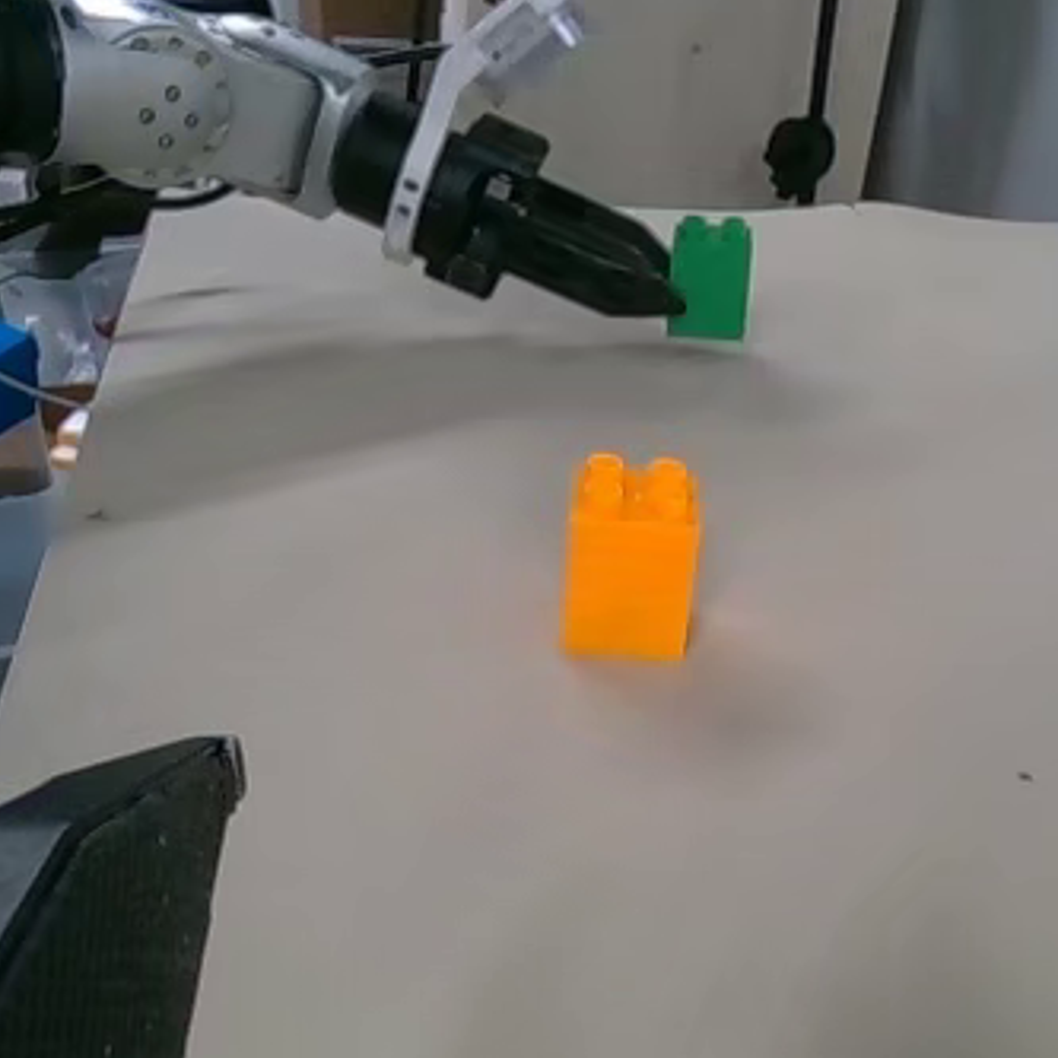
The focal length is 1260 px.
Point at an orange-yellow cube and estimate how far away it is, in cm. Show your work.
Pixel: (630, 548)
Opposite edges: (626, 654), (637, 470)
Span in the image = √((637 − 626)² + (654 − 470)²) = 184 px
Real span ≈ 4.6 cm
Depth = focal length × real span / span in the image = 1260 × 4.6 / 184 = 31.5 cm
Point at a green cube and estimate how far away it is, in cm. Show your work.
Pixel: (710, 252)
Opposite edges: (708, 339), (713, 224)
Span in the image = √((713 − 708)² + (339 − 224)²) = 115 px
Real span ≈ 4.3 cm
Depth = focal length × real span / span in the image = 1260 × 4.3 / 115 = 47.1 cm
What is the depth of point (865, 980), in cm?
22.8
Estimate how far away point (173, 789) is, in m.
0.09
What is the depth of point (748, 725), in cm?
29.6
